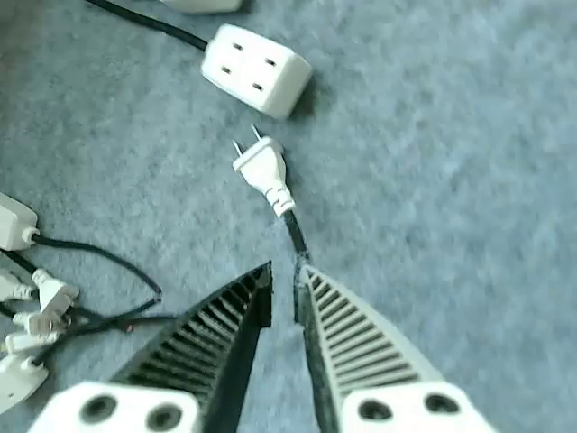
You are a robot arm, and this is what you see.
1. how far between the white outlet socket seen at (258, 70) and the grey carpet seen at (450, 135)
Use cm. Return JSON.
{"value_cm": 8.7}
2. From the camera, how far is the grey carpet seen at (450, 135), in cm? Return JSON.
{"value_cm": 16.7}
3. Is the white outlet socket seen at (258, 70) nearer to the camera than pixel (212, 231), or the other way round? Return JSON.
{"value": "white outlet socket seen at (258, 70)"}
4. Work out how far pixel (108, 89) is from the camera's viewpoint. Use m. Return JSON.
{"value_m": 0.258}
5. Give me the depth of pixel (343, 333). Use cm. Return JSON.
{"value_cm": 9.7}
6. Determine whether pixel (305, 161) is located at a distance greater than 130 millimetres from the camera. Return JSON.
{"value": true}
